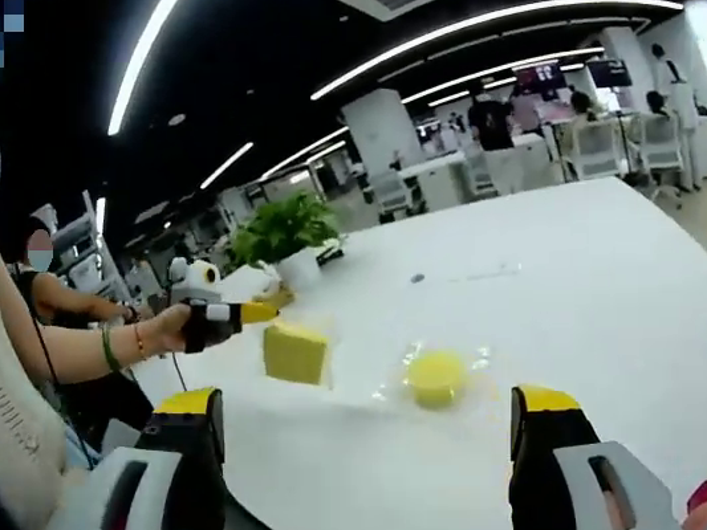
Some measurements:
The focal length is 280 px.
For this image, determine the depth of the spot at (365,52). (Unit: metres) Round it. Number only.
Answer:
3.37
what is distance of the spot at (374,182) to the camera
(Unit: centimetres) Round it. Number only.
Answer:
365
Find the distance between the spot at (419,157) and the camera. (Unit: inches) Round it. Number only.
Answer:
216
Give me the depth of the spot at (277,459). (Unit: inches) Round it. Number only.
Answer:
13
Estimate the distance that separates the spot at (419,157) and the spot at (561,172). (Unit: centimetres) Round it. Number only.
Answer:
337
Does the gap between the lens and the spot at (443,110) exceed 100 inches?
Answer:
Yes
